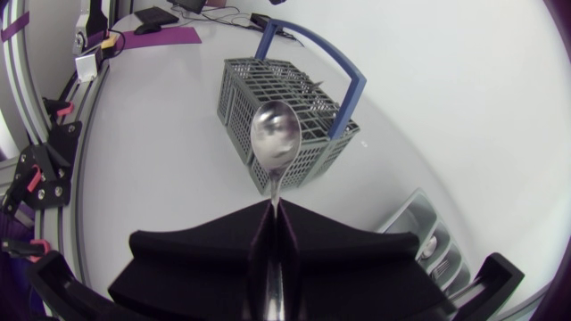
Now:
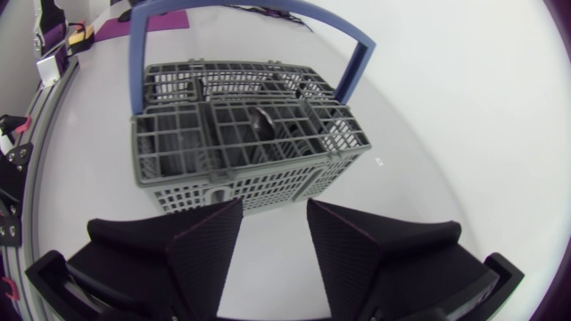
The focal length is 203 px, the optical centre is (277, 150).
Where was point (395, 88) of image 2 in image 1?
[376, 90]
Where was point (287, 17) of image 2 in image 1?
[281, 33]
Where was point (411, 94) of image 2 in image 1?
[390, 94]
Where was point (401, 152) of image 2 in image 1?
[383, 138]
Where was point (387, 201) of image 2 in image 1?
[373, 170]
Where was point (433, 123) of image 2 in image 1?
[410, 115]
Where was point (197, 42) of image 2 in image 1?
[212, 55]
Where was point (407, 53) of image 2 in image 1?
[385, 59]
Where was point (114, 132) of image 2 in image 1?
[159, 119]
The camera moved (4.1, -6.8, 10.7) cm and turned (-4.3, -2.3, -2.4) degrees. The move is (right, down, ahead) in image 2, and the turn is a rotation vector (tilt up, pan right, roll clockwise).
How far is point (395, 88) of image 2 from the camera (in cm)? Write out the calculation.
In image 1: (376, 90)
Lens distortion: too large to triangulate
Estimated depth ≈ 57.2 cm
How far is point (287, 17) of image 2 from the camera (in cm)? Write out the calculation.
In image 1: (281, 33)
Lens distortion: too large to triangulate
Estimated depth ≈ 85.1 cm
